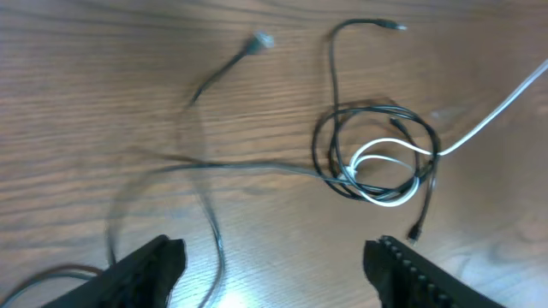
Q1. i need the depth for the spot at (313,133)
A1. 34.6 cm

Q2. Tell me if the spot at (248,25) is beyond 10 cm from the camera. Reply YES or NO.
A2. YES

Q3. Along the viewing direction, how far away is the spot at (60,124)?
A3. 25.2 cm

Q4. Can you tell how far the spot at (512,90) is from the camera?
A4. 50.3 cm

